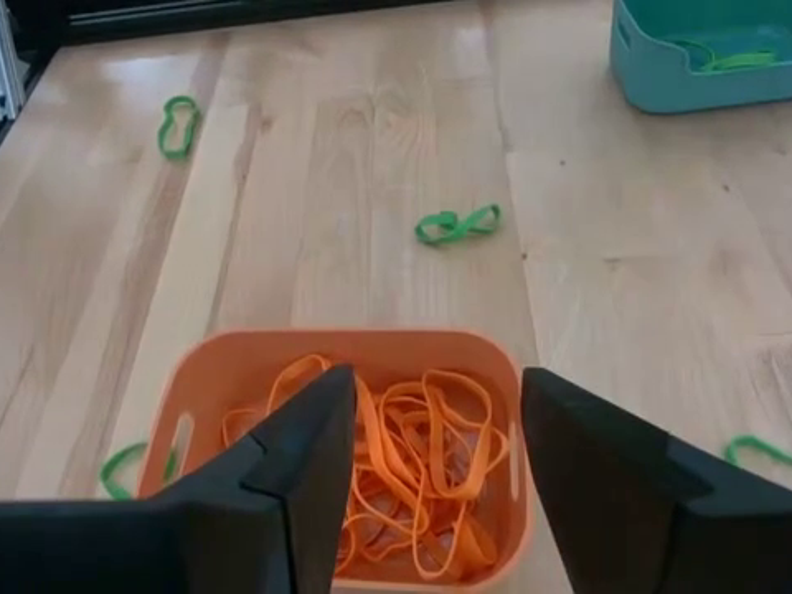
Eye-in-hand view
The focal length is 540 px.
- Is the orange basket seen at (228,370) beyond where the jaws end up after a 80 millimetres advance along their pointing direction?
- Yes.
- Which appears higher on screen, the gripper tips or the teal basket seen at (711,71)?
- The teal basket seen at (711,71).
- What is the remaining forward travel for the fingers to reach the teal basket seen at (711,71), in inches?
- 10.9 inches.
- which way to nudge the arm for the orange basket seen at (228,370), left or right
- Left.
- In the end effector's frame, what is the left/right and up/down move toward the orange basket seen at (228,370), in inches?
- 3.5 inches left; 2.7 inches down.
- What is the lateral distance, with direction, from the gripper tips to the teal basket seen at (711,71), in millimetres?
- 197 millimetres right.
